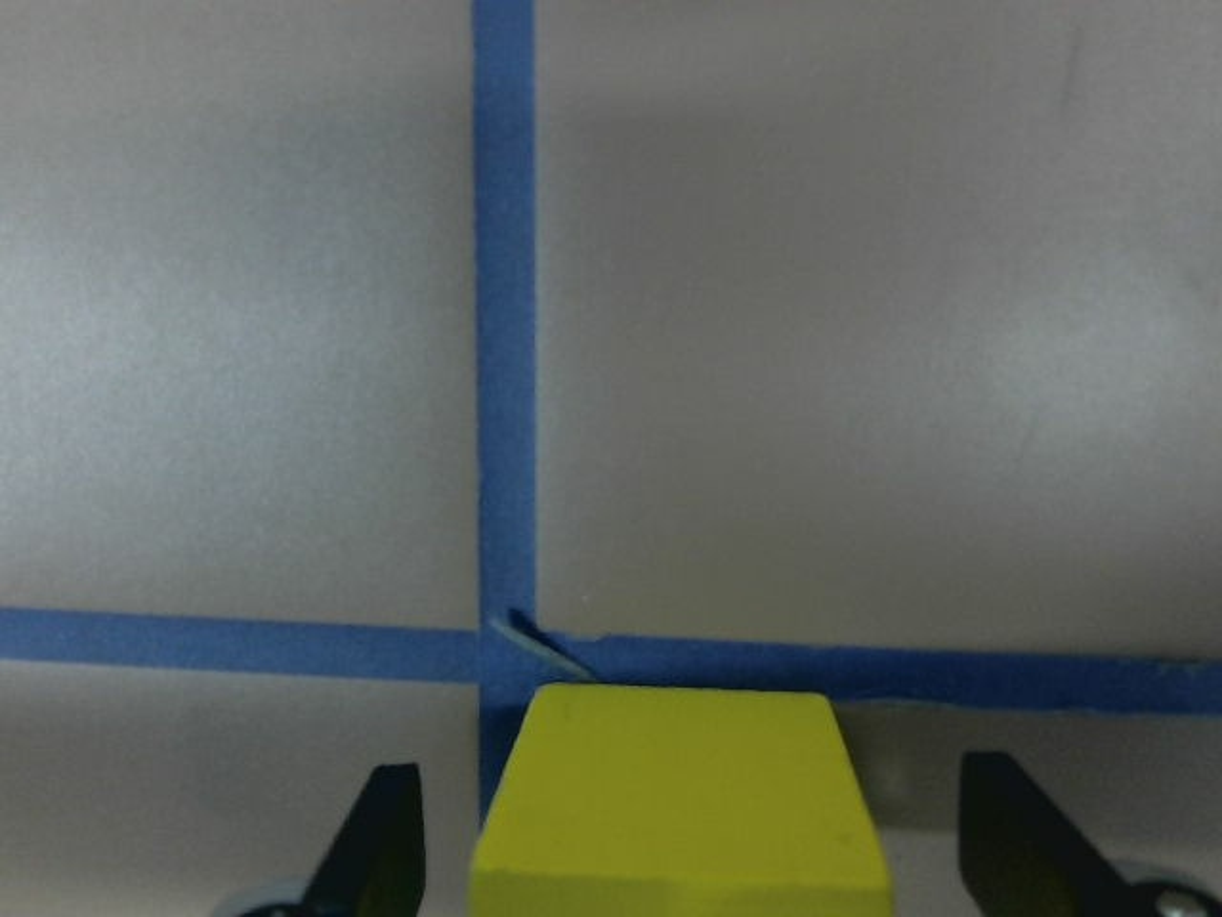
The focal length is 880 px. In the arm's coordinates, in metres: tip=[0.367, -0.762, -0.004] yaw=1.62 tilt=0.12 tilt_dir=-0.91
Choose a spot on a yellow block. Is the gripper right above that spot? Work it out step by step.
Yellow block: pixel (682, 799)
Where the gripper would land: (685, 767)
Offset right in the picture ≈ 0.001 m
Offset up in the picture ≈ 0.013 m (measured in the arm's xy plane; from this camera angle, the point appears below the landing spot)
Picture right, in the arm's axes = (cos(yaw), sin(yaw)) = (cos(1.62), sin(1.62)) = (-0.049, 0.999)
Picture up, in the arm's axes = (-sin(yaw), cos(yaw)) = (-0.999, -0.049)
Move = offset right × picture right + offset up × picture up = 0.001 × (-0.049, 0.999) + 0.013 × (-0.999, -0.049) = (-0.013, 0.000) m
Target = tip + move = (0.367, -0.762) + (-0.013, 0.000) = (0.354, -0.762) m
Length of the move = √((-0.013)² + 0.000²) = 0.013 m
Lined up (within 0.02 m)? 0.013 < 0.02, so yes
